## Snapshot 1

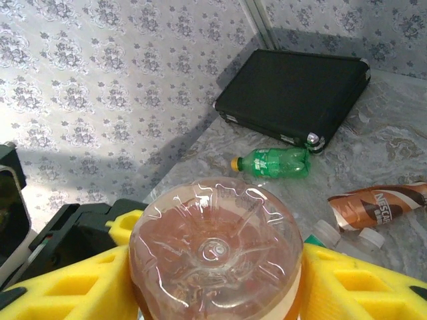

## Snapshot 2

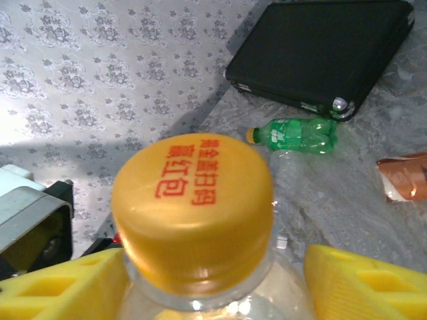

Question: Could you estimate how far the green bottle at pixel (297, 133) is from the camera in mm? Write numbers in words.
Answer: four hundred twenty-nine millimetres

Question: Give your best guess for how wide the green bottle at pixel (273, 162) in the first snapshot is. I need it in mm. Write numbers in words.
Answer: sixty millimetres

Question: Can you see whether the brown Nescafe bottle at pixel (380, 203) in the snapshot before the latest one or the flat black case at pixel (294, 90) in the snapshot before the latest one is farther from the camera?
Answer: the flat black case

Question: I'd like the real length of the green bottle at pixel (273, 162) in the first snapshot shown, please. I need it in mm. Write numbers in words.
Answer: one hundred sixty-two millimetres

